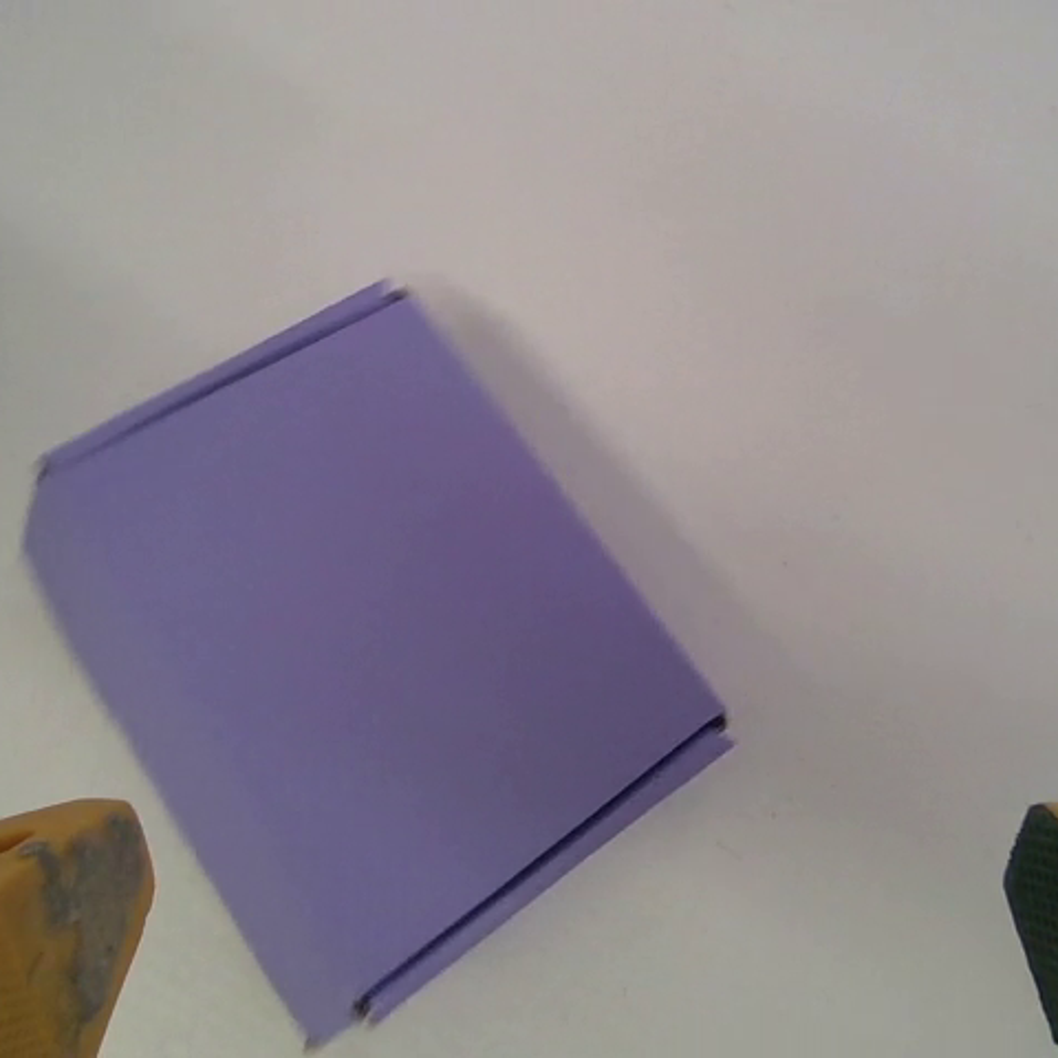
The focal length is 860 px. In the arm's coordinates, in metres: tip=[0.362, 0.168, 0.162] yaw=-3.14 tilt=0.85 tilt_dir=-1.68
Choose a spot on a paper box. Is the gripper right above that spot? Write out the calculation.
Paper box: pixel (369, 662)
Spot straight below the gripper: (522, 865)
Gap right in the image: about -0.037 m
Gap up in the image: about 0.044 m
Image right, in the arm's axes = (cos(yaw), sin(yaw)) = (cos(-3.14), sin(-3.14)) = (-1.000, -0.002)
Image up, in the arm's axes = (-sin(yaw), cos(yaw)) = (0.002, -1.000)
Move = gap right * image right + gap up * image up = -0.037 * (-1.000, -0.002) + 0.044 * (0.002, -1.000) = (0.037, -0.044) m
Goal = tip + move = (0.362, 0.168) + (0.037, -0.044) = (0.399, 0.124) m
Distance to move = sqrt(0.037^2 + (-0.044)^2) = 0.057 m
Lined up (within 0.02 m)? 0.057 >= 0.02, so no
